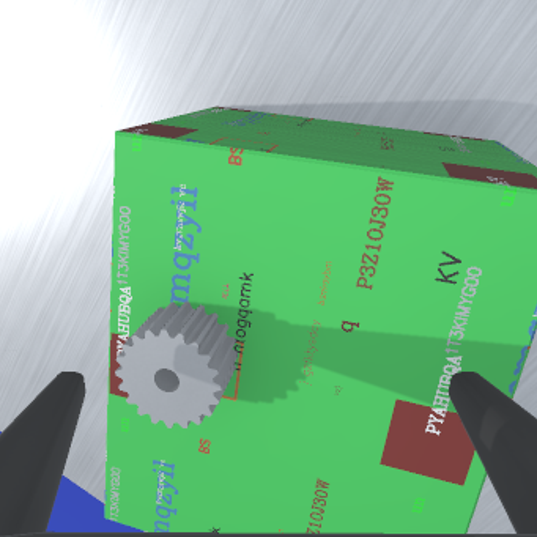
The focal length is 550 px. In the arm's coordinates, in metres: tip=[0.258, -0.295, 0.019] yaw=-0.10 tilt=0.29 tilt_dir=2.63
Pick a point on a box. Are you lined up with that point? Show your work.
Box: pixel (323, 317)
Spot straight below the gripper: (283, 337)
Error right in the picture ~ 0.009 m
Error up in the picture ~ 0.006 m
Picture right, in the arm's axes = (cos(yaw), sin(yaw)) = (cos(-0.10), sin(-0.10)) = (0.995, -0.100)
Picture up, in the arm's axes = (-sin(yaw), cos(yaw)) = (0.100, 0.995)
Move = error right * picture right + error up * picture up = 0.009 * (0.995, -0.100) + 0.006 * (0.100, 0.995) = (0.010, 0.005) m
Target = tip + move = (0.258, -0.295) + (0.010, 0.005) = (0.268, -0.290) m
Length of the move = sqrt(0.010**2 + 0.005**2) = 0.011 m
Lined up (within 0.02 m)? 0.011 < 0.02, so yes
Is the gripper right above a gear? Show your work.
Gear: pixel (185, 353)
Spot straight below the gripper: (283, 337)
Error right in the picture ~ -0.021 m
Error up in the picture ~ 0.001 m
Picture right, in the arm's axes = (cos(yaw), sin(yaw)) = (cos(-0.10), sin(-0.10)) = (0.995, -0.100)
Picture up, in the arm's axes = (-sin(yaw), cos(yaw)) = (0.100, 0.995)
Move = error right * picture right + error up * picture up = -0.021 * (0.995, -0.100) + 0.001 * (0.100, 0.995) = (-0.021, 0.003) m
Target = tip + move = (0.258, -0.295) + (-0.021, 0.003) = (0.237, -0.292) m
Length of the move = sqrt((-0.021)**2 + 0.003**2) = 0.021 m
Lined up (within 0.02 m)? 0.021 >= 0.02, so no
